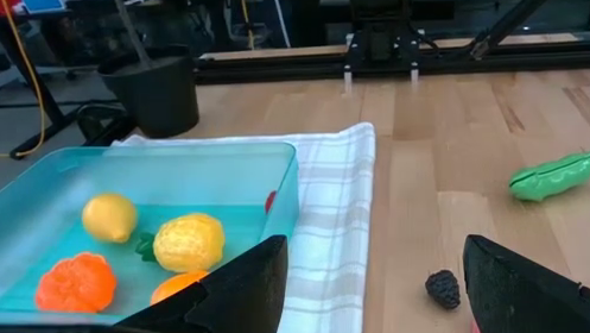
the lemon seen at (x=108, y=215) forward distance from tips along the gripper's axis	0.21 meters
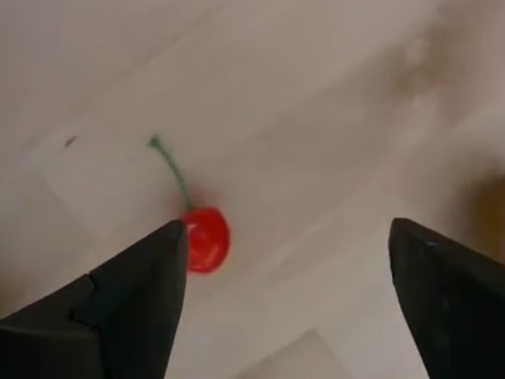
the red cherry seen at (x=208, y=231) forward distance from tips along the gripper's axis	0.05 meters
